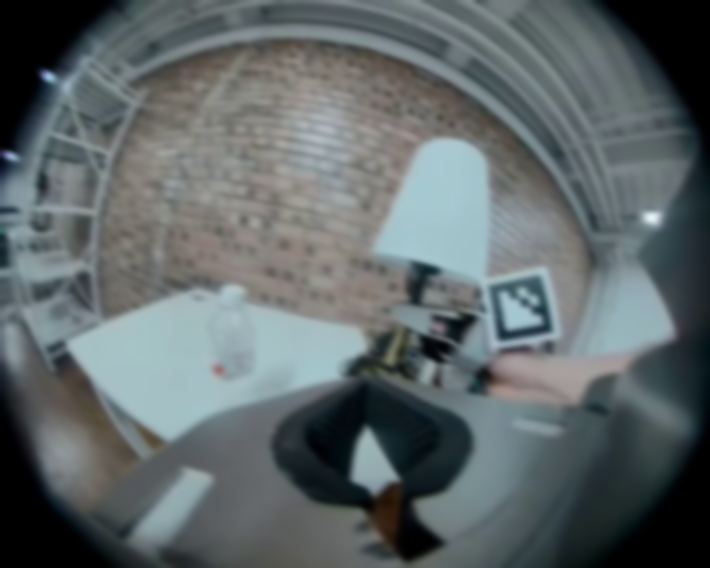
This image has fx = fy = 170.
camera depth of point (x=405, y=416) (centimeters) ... 6.8
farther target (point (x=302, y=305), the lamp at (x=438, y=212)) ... point (x=302, y=305)
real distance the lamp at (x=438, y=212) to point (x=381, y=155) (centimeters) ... 69.5
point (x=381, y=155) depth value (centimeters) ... 63.1
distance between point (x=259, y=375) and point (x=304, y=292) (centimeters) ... 41.6
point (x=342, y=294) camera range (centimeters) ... 72.6
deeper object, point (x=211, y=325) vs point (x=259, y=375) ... point (x=259, y=375)
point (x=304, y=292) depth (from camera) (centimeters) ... 69.8
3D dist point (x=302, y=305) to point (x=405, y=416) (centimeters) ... 69.5
